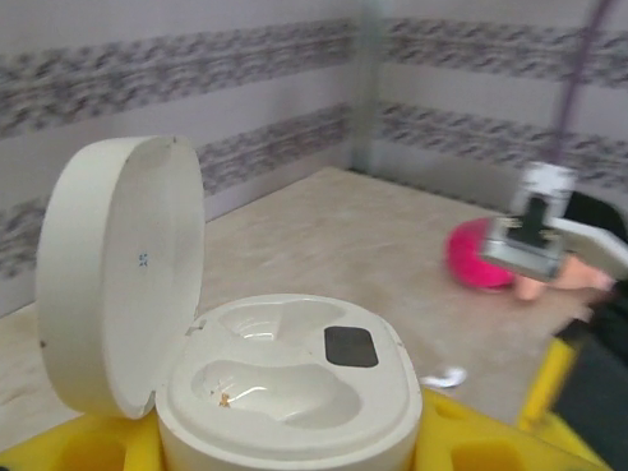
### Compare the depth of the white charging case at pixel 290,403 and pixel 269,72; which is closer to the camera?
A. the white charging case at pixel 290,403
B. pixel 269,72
A

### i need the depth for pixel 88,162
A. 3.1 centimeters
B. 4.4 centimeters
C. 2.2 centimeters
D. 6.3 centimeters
D

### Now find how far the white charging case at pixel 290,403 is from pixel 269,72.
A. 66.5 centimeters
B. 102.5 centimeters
A

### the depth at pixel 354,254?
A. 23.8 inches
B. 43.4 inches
A

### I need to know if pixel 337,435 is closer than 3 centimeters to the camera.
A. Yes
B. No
B

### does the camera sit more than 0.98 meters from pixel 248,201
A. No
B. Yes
A

